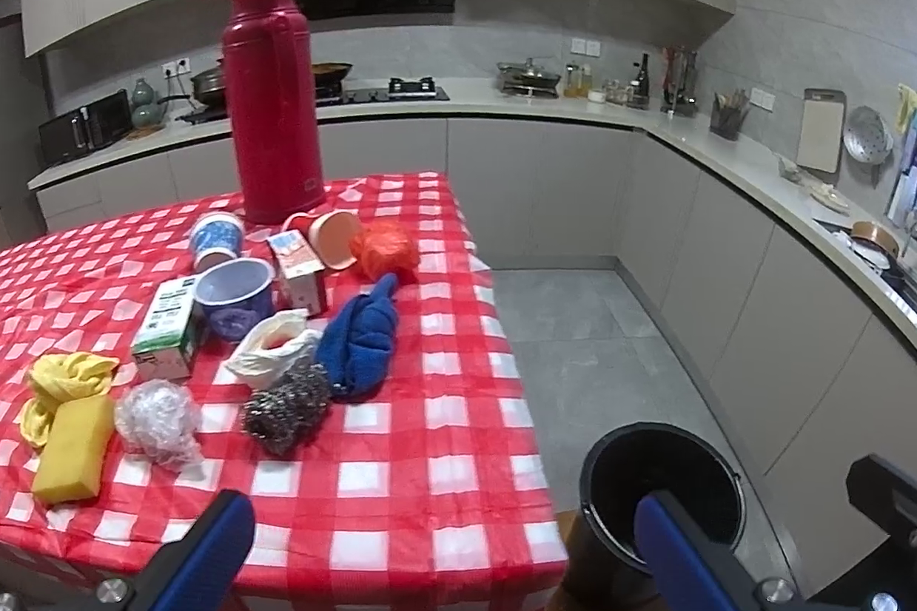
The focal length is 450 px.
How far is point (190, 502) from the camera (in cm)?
27.8
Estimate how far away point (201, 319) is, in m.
0.417
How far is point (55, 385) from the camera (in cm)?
30.7
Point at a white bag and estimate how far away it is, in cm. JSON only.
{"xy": [254, 362], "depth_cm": 33.5}
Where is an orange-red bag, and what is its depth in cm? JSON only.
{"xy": [381, 248], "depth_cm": 44.7}
